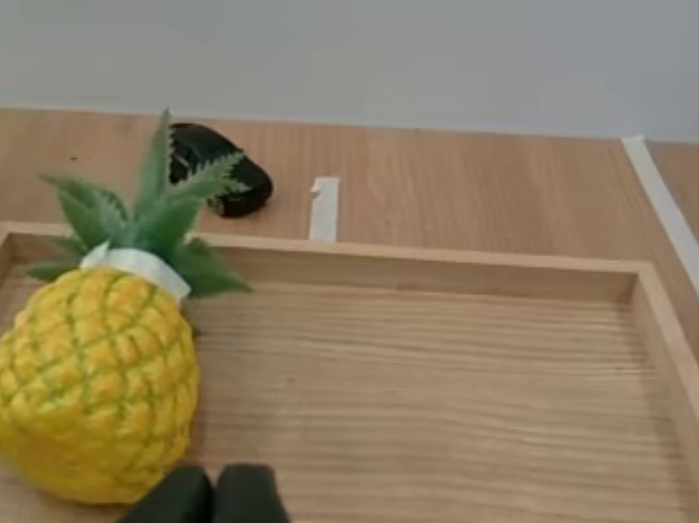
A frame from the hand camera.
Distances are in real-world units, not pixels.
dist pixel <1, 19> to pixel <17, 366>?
Just about 28.6 cm.

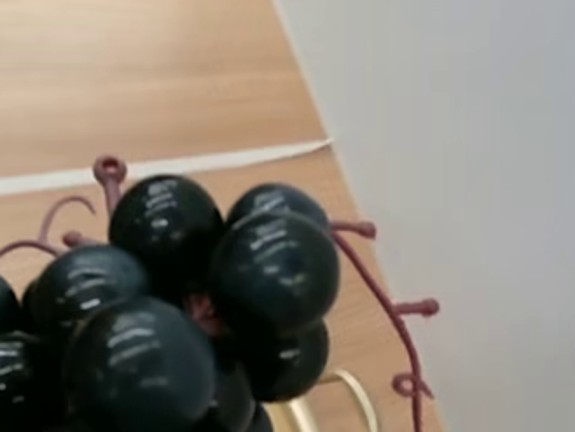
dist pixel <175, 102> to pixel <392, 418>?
Just about 27.6 cm.

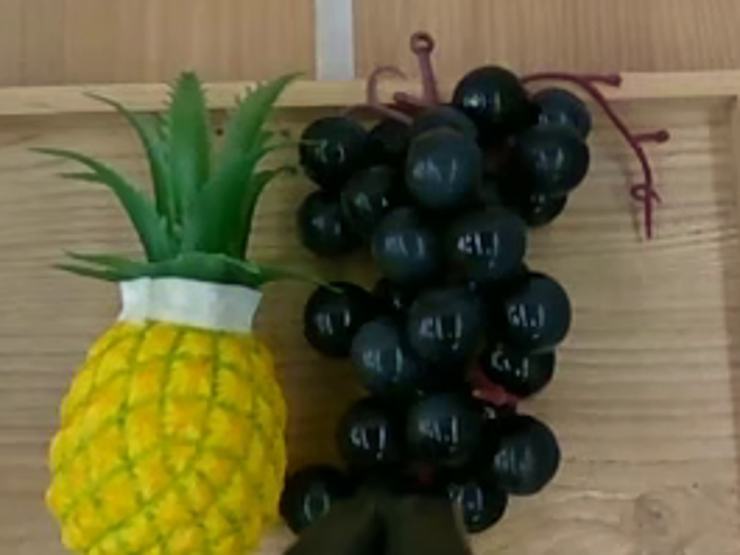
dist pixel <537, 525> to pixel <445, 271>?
Just about 8.8 cm.

